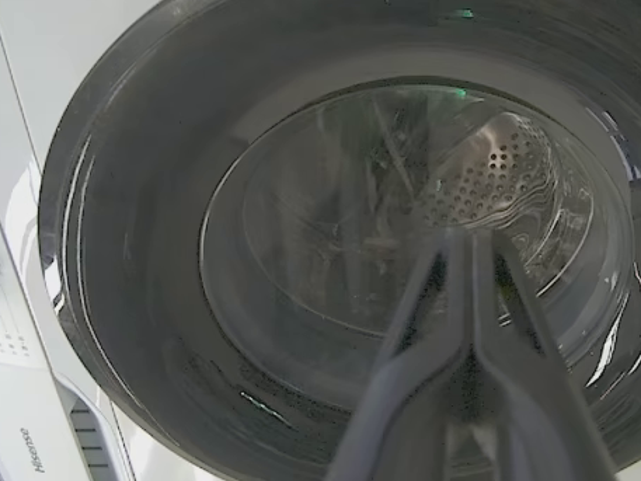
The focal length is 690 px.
[request] Compute the depth of the door at (143, 191) in camera coordinates. Round it.
[reply] About 0.42 metres
[request] Work out which of the spot at pixel (275, 421) and the spot at pixel (544, 149) is closer to the camera.
[reply] The spot at pixel (544, 149)
[request] Using depth, how far is the spot at pixel (320, 288) from the door at (143, 191)? Round it.
[reply] About 0.16 metres
[request] Relative to the camera, is the spot at pixel (313, 253) farther off than the spot at pixel (558, 126)? Yes or no?
[reply] Yes
[request] Compute the depth of the spot at pixel (204, 425) in camera coordinates. Round it.
[reply] About 0.54 metres
[request] Next: the spot at pixel (320, 288) or the spot at pixel (616, 87), which is closer to the camera?
[reply] The spot at pixel (616, 87)
